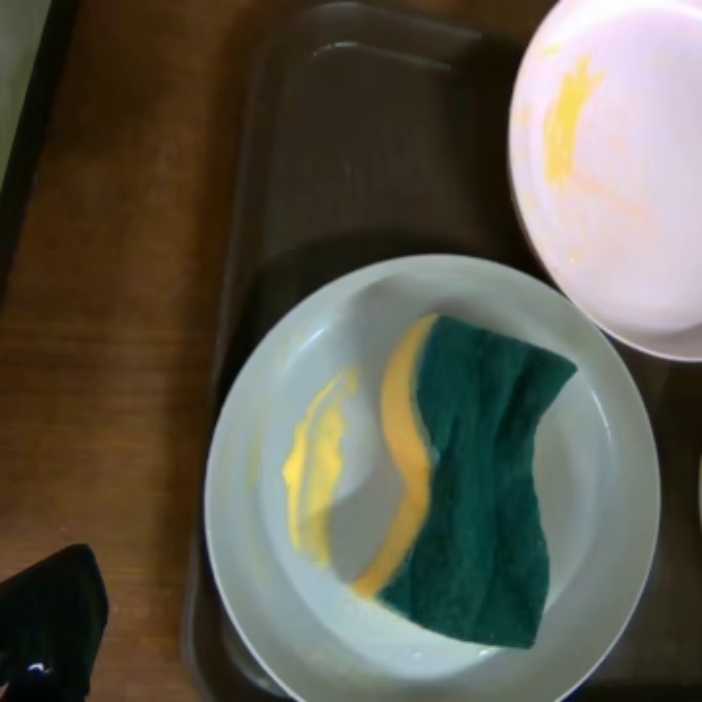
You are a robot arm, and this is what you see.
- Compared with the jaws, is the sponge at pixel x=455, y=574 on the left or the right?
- right
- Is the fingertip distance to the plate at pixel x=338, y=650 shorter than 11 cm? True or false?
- false
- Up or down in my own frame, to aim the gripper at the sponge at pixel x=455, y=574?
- down
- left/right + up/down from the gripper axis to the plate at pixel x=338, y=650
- left: 3.1 cm / down: 13.6 cm
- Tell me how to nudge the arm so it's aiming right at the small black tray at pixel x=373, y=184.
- left: 2.1 cm / up: 1.6 cm
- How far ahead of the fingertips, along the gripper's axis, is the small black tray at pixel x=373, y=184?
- 21.2 cm
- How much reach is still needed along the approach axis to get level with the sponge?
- 9.6 cm
